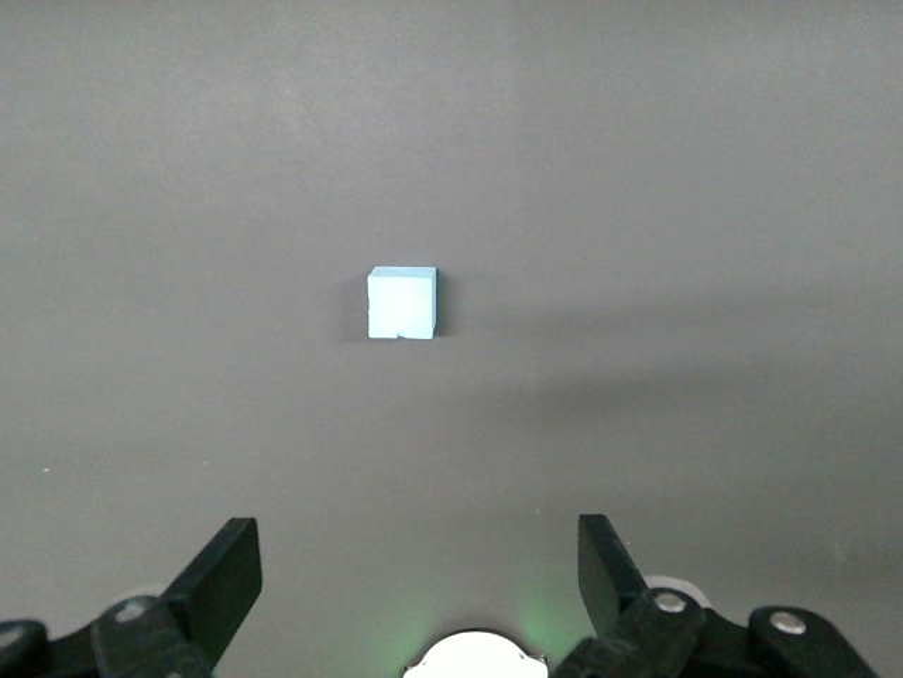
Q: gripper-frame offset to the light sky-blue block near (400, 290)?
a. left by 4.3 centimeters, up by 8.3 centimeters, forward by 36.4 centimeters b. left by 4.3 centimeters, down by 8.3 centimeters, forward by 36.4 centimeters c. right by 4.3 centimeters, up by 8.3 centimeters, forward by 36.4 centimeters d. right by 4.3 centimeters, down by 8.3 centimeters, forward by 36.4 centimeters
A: a
